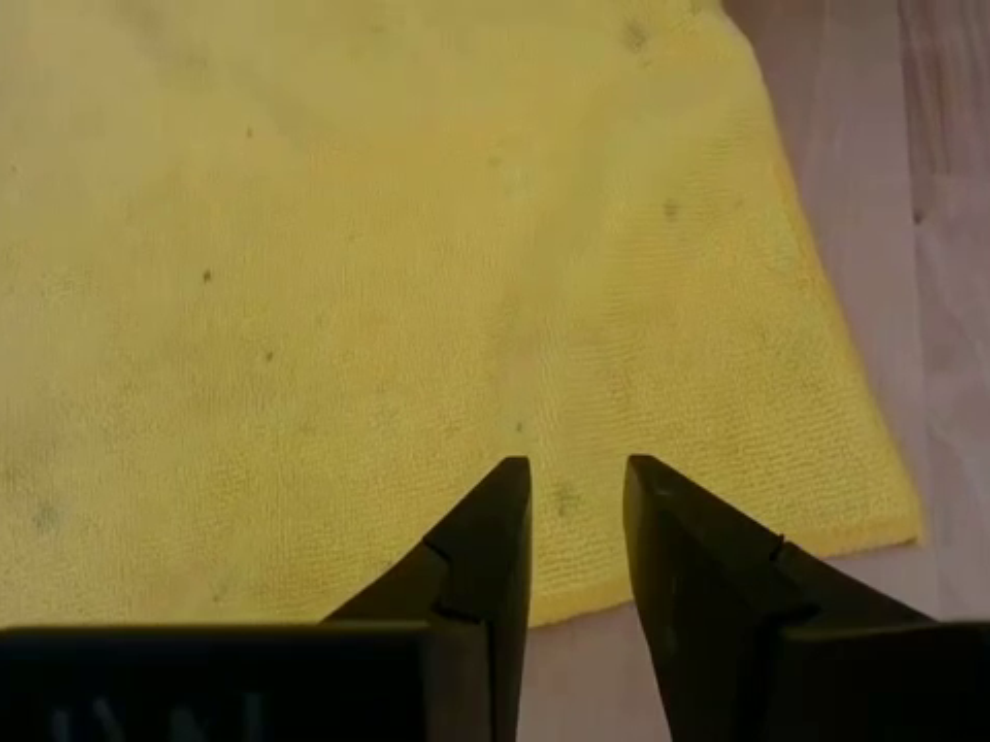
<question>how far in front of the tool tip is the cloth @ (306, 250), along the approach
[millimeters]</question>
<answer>113 millimeters</answer>
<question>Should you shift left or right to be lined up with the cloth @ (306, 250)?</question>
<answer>left</answer>
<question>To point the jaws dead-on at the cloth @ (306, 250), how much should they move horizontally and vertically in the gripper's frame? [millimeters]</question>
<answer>75 millimeters to the left, 21 millimeters up</answer>
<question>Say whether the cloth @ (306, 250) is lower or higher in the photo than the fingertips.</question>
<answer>higher</answer>
